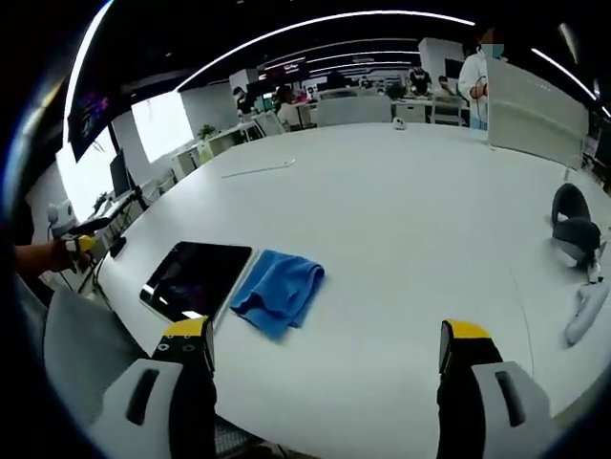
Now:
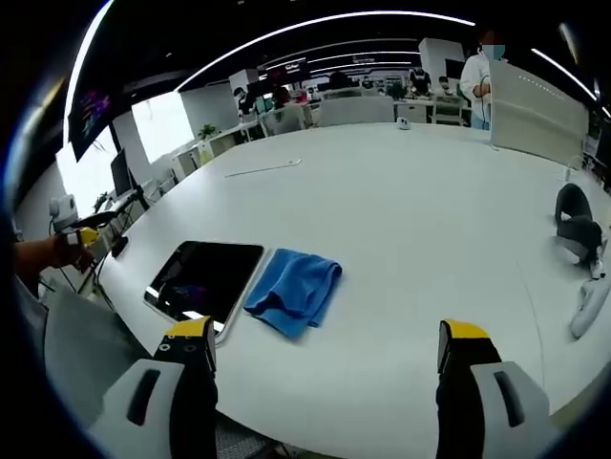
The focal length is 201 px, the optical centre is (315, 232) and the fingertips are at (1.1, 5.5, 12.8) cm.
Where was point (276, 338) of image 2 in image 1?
[259, 338]
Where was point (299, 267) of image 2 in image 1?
[282, 268]
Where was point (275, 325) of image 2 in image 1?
[257, 325]
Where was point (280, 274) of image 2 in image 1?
[263, 276]
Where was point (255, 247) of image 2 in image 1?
[245, 248]
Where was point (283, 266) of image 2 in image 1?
[267, 267]
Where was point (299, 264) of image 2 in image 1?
[282, 265]
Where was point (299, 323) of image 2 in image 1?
[280, 323]
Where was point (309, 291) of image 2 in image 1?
[292, 292]
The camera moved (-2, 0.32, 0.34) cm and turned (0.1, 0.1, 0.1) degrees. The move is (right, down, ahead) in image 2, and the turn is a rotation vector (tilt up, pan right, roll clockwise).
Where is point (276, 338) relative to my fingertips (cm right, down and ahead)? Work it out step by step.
Match in image 1: (259, 338)
Lens distortion: too large to triangulate
Estimated depth: about 18.6 cm
Right of the camera: about -4.1 cm
Down from the camera: about 11.0 cm
From the fingertips = (right, down, depth) - fingertips = (-4.1, 11.0, 18.6) - (1.1, 5.5, 12.8) = (-5.2, 5.5, 5.8) cm
If I closed now, would that point be between the fingertips? no
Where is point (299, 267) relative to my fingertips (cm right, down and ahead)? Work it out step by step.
Match in image 1: (282, 268)
Lens distortion: small
Corrected for the turn = (282, 268) rotated by (-0.1, -0.1, -0.1) degrees = (282, 268)
Parallax in x = 282 - 299 = -17 px
Pixels from centre = 282 - 315 = -33 px
Depth = (focal length * move right - pixels from centre * move ahead) / parallax = (201 * (-2) - (-33) * 0.34) / (-17) = (-402 - (-11.22)) / (-17) = -390.78 / (-17) = 23.0 cm
Right of the camera = (x - centre x) * depth / focal length = (299 - 315) * 23.0 / 201 = -1.8 cm
Down from the camera = (y - centre y) * depth / focal length = (267 - 232) * 23.0 / 201 = 4.0 cm
From the fingertips = (right, down, depth) - fingertips = (-1.8, 4.0, 23.0) - (1.1, 5.5, 12.8) = (-2.9, -1.5, 10.2) cm
If I closed now, would that point be between the fingertips? no
